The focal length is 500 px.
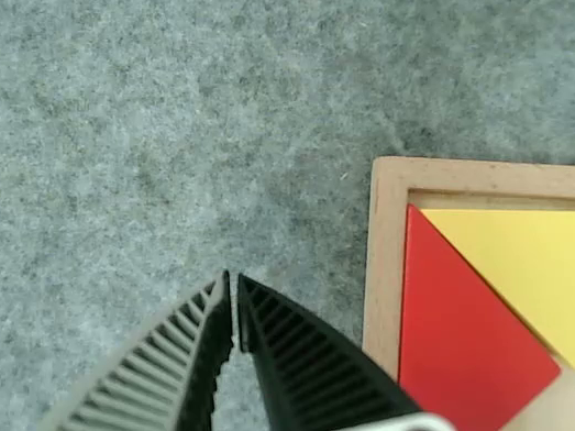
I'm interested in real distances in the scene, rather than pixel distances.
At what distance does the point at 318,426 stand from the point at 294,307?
3.5cm

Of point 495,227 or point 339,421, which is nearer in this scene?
point 339,421

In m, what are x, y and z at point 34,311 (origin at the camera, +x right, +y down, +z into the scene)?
(-0.081, 0.031, 0.158)

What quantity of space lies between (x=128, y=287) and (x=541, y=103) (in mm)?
139

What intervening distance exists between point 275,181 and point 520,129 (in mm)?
76

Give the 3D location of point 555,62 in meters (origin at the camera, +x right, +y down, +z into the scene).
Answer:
(0.081, -0.046, 0.152)

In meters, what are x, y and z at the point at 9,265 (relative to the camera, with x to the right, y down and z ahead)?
(-0.090, 0.016, 0.159)

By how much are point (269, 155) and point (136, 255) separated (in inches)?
2.08

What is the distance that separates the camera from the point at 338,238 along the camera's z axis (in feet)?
0.51

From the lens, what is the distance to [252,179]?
0.512 ft

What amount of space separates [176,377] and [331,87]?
102 millimetres

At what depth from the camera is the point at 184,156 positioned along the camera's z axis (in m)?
0.16

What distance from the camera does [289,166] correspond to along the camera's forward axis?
15.6 cm

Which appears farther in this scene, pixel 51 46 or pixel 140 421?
pixel 51 46

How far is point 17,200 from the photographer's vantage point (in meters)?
0.16

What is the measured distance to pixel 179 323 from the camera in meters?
0.11

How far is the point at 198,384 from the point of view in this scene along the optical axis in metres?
0.09

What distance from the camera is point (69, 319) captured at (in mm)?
157

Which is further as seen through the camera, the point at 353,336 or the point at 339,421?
the point at 353,336

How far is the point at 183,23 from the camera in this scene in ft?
0.52
